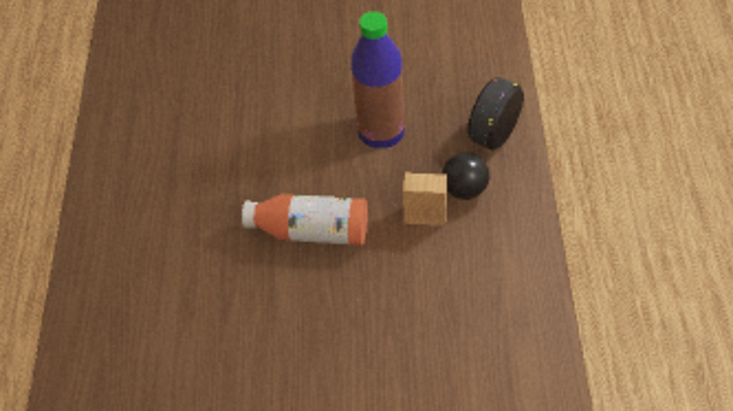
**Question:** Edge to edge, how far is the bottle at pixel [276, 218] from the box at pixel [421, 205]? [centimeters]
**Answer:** 4.3

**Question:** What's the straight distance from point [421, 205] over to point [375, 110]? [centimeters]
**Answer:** 13.3

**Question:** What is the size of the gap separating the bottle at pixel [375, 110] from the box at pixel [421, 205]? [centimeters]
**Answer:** 9.3

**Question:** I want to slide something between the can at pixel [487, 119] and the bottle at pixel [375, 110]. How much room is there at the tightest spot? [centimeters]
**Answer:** 8.3

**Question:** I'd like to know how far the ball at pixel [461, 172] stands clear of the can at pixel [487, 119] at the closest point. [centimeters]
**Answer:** 2.3

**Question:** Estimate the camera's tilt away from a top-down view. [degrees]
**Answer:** 37

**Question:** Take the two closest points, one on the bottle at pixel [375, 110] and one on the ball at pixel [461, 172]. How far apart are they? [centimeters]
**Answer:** 8.4

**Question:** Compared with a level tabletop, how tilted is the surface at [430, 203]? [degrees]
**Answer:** 89

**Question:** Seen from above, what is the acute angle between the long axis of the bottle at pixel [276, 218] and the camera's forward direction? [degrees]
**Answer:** 78

